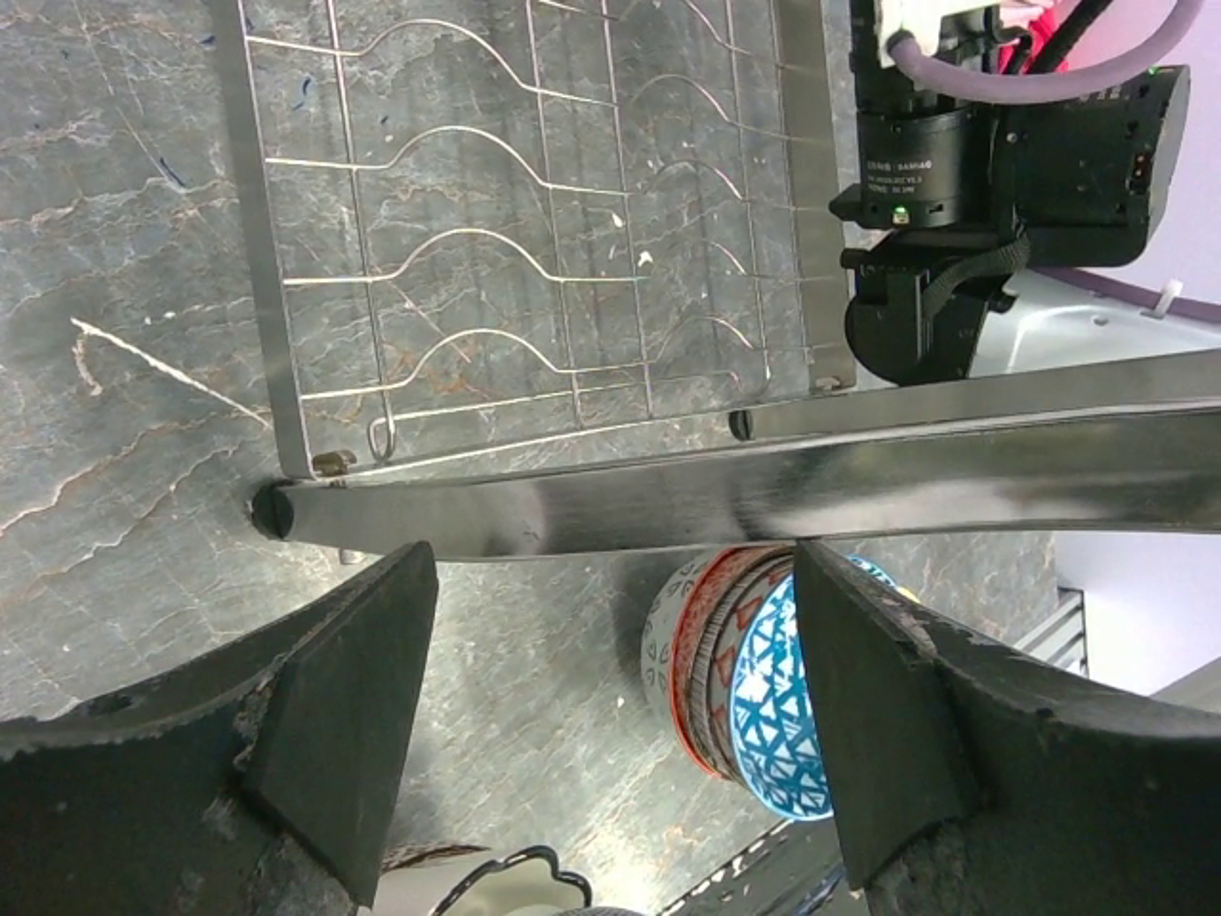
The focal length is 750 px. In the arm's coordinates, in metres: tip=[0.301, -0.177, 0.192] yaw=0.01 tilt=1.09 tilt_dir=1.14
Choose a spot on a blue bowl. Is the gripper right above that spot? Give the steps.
Blue bowl: pixel (777, 754)
Where the gripper would land: (586, 550)
Gap right in the picture ~ 0.153 m
Gap up in the picture ~ -0.096 m
Picture right, in the arm's axes = (cos(yaw), sin(yaw)) = (cos(0.01), sin(0.01)) = (1.000, 0.010)
Picture up, in the arm's axes = (-sin(yaw), cos(yaw)) = (-0.010, 1.000)
Move = gap right * picture right + gap up * picture up = 0.153 * (1.000, 0.010) + (-0.096) * (-0.010, 1.000) = (0.154, -0.094) m
New position = tip + move = (0.301, -0.177) + (0.154, -0.094) = (0.455, -0.271) m
Length of the move = sqrt(0.154**2 + (-0.094)**2) = 0.180 m
Lined up (within 0.02 m)? 0.180 >= 0.02, so no
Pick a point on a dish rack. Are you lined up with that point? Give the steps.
Dish rack: pixel (537, 220)
Where the gripper would land: (586, 550)
Gap right in the picture ~ 0.094 m (measured in the arm's xy plane; from this camera angle, the point appears left of the landing spot)
Gap up in the picture ~ 0.142 m
Picture right, in the arm's axes = (cos(yaw), sin(yaw)) = (cos(0.01), sin(0.01)) = (1.000, 0.010)
Picture up, in the arm's axes = (-sin(yaw), cos(yaw)) = (-0.010, 1.000)
Move = gap right * picture right + gap up * picture up = 0.094 * (1.000, 0.010) + 0.142 * (-0.010, 1.000) = (0.093, 0.143) m
New position = tip + move = (0.301, -0.177) + (0.093, 0.143) = (0.394, -0.034) m
Length of the move = sqrt(0.093**2 + 0.143**2) = 0.171 m
Lined up (within 0.02 m)? 0.171 >= 0.02, so no
